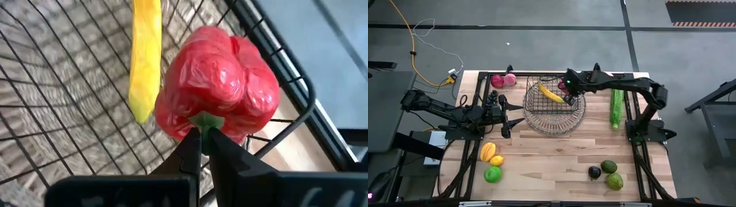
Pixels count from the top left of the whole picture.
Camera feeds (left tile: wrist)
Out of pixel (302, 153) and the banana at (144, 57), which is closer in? The banana at (144, 57).
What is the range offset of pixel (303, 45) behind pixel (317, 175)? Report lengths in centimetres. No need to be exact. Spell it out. Twenty-six centimetres.
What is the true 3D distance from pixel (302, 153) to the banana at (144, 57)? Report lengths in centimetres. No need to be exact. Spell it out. Twenty-seven centimetres.
